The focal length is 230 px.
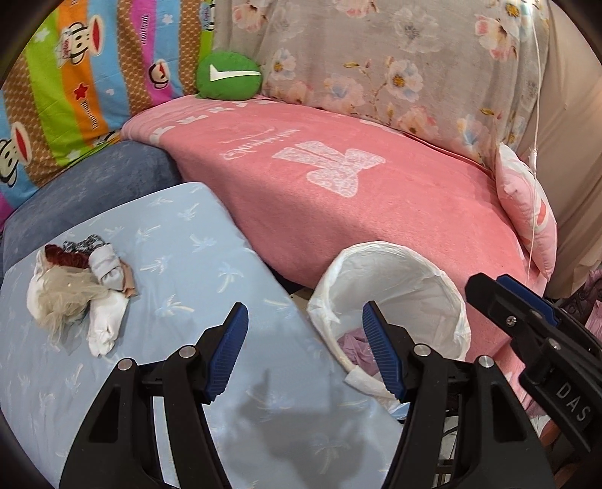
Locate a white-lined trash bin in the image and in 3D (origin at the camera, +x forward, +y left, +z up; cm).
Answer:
[391, 263], at (39.3, -15.2, -3.1)

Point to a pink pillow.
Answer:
(526, 210)

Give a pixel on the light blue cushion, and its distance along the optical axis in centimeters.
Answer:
(180, 244), 34.5 centimeters

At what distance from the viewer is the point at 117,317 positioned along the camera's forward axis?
0.217 metres

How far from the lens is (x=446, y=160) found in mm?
706

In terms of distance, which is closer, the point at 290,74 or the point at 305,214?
the point at 305,214

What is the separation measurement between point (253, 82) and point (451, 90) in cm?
93.9

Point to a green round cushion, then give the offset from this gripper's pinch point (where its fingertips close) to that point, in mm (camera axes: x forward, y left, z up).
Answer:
(229, 75), offset (757, 388, 892)

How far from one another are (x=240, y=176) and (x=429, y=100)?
0.773 meters

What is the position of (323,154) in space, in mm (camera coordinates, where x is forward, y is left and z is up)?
(551, -43, 229)

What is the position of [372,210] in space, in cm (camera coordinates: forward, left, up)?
(41.2, -12.2, 6.6)

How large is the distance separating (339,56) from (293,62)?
9.19 inches

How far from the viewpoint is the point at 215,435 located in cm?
16.7

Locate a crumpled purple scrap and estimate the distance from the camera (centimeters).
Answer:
[351, 344], 41.9 centimeters

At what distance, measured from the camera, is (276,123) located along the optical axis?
2.336 ft

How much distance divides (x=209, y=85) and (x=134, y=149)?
555mm

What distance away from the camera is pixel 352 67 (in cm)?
74.0

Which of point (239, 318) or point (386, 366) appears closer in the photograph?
point (386, 366)

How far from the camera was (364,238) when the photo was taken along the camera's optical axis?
404 millimetres

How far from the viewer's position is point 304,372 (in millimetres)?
238

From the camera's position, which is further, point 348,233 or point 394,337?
point 348,233

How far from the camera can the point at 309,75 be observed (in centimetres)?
85.8

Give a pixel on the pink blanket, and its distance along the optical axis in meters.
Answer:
(376, 195), 0.454 meters
